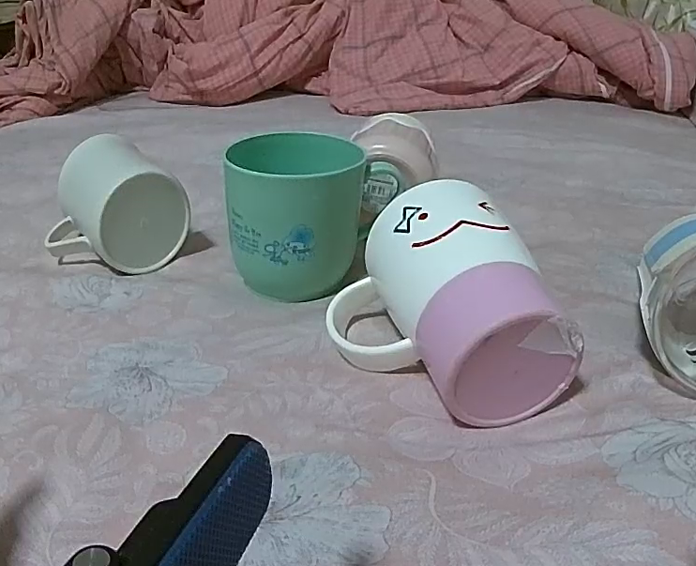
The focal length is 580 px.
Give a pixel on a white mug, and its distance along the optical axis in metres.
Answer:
(127, 216), 0.376 metres

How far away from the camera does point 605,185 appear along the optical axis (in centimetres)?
55.6

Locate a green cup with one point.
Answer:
[295, 216]

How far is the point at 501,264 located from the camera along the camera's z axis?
9.38 inches

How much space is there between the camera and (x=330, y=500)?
195 millimetres

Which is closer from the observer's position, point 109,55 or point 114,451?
point 114,451

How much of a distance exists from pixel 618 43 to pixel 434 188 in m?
0.93

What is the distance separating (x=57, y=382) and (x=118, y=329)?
2.24 inches

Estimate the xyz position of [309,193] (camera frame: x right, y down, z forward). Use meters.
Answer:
(-0.023, -0.050, 0.329)

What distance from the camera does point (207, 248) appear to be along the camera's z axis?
1.431ft

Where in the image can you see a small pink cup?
(399, 150)

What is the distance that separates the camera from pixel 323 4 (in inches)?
41.62

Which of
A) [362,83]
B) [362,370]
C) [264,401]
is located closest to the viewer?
[264,401]

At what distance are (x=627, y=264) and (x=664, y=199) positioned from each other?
0.19 metres

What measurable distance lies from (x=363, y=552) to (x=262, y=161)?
0.28 m

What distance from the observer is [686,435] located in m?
0.20

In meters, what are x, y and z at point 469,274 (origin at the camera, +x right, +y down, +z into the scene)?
(0.051, -0.004, 0.237)

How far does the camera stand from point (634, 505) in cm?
17.3

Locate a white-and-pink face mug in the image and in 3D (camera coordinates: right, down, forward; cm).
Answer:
[467,296], at (4.8, 0.5, 23.0)

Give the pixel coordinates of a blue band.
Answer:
(693, 229)

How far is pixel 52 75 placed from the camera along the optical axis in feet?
3.23

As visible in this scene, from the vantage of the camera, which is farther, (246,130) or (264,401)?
(246,130)
